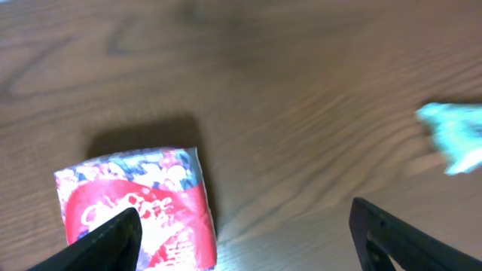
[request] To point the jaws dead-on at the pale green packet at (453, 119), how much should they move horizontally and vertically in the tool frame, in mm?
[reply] right: 245 mm; down: 29 mm
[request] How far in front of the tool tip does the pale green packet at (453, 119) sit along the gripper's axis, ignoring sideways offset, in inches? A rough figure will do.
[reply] 8 in
